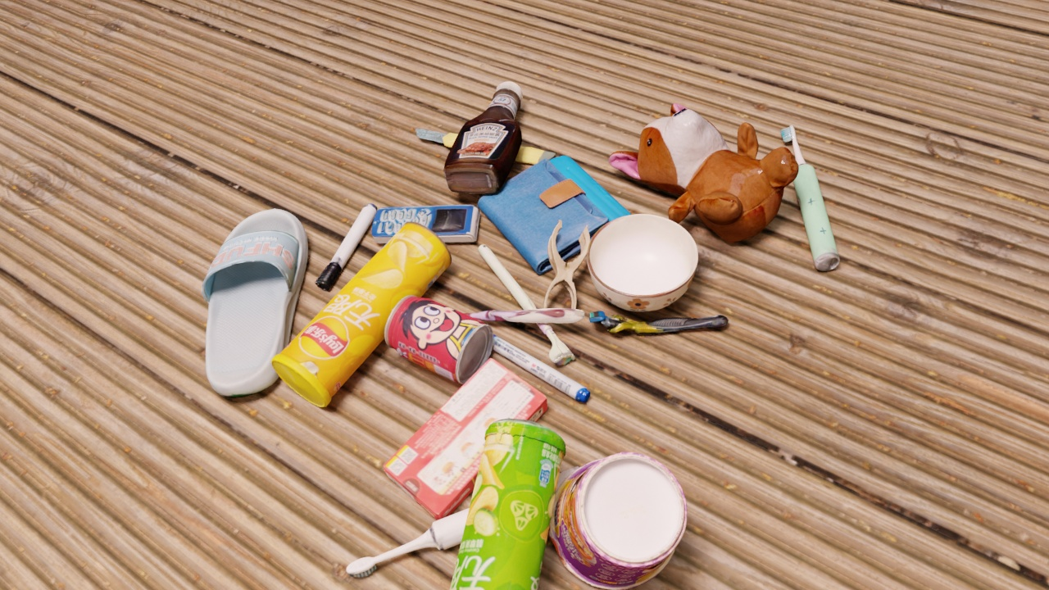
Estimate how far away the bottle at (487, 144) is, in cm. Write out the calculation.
Opposite edges: (515, 83), (463, 194)
Real size parallel to the image plane ~ 15.4 cm
Size in pixels = sqrt((515 - 463)**2 + (194 - 83)**2) = 123 px
Focal length ~ 750 px
Distance from the camera = focal length * real size / size in pixels = 750 * 15.4 / 123 = 93.9 cm
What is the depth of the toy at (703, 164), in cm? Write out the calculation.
Opposite edges: (643, 128), (776, 214)
Real size parallel to the image plane ~ 17.9 cm
Size in pixels = sqrt((776 - 643)**2 + (214 - 128)**2) = 158 px
Distance from the camera = focal length * real size / size in pixels = 750 * 17.9 / 158 = 85.0 cm
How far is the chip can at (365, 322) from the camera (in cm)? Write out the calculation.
Opposite edges: (439, 239), (292, 389)
Real size parallel to the image plane ~ 22.2 cm
Size in pixels = sqrt((439 - 292)**2 + (389 - 239)**2) = 210 px
Distance from the camera = focal length * real size / size in pixels = 750 * 22.2 / 210 = 79.3 cm
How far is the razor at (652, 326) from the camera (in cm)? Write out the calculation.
Opposite edges: (589, 320), (727, 325)
Real size parallel to the image plane ~ 14.3 cm
Size in pixels = sqrt((727 - 589)**2 + (325 - 320)**2) = 138 px
Distance from the camera = focal length * real size / size in pixels = 750 * 14.3 / 138 = 77.7 cm
